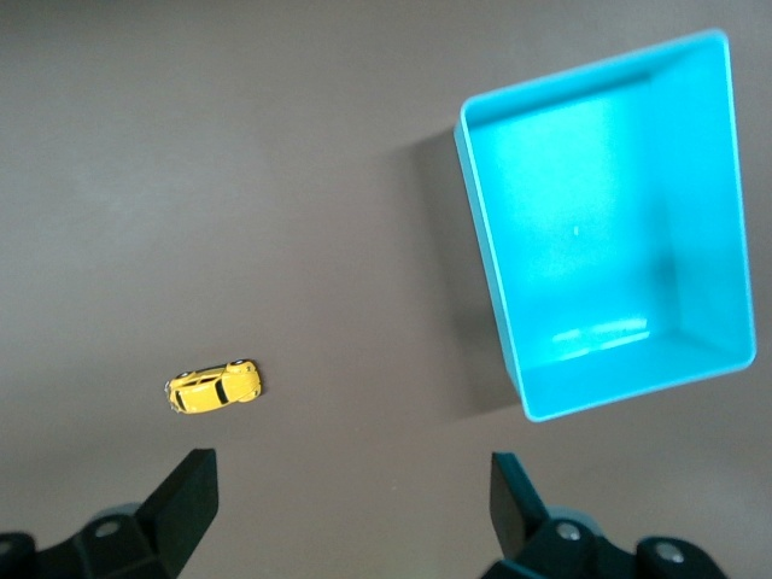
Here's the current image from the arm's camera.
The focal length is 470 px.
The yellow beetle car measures 4.7 cm across.
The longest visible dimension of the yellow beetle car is 11.0 cm.
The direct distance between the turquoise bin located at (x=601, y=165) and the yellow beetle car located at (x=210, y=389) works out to 51.3 cm.
